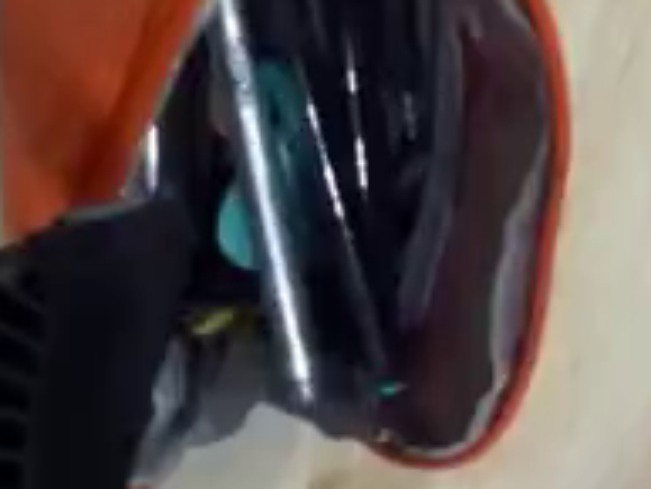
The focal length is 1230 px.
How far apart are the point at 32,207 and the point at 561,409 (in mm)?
221

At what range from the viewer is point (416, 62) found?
0.977 ft

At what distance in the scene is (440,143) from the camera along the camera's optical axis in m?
0.295

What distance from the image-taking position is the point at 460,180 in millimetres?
283

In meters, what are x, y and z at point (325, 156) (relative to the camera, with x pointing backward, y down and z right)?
(-0.297, -0.021, 0.000)

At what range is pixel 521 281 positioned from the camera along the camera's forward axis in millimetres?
260

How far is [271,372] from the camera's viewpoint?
0.314m

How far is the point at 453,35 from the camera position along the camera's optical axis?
0.276 m

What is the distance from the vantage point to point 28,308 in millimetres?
180

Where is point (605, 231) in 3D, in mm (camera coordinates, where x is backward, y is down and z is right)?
(-396, -4, 91)

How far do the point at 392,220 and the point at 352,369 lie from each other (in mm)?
39

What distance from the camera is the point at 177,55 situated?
0.230 m

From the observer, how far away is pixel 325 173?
0.298 meters

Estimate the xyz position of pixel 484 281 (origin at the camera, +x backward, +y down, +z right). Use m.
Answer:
(-0.270, 0.008, 0.035)
